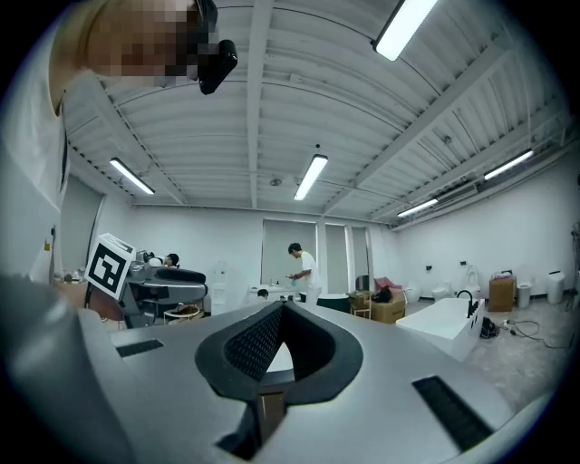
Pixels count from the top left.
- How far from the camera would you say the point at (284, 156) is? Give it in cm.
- around 189.3 cm
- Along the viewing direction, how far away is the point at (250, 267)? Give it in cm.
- around 312.5 cm
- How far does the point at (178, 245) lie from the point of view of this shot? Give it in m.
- around 2.818 m
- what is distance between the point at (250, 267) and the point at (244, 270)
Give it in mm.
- around 163 mm
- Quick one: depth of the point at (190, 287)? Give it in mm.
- around 176 mm
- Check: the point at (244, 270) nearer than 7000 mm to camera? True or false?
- true
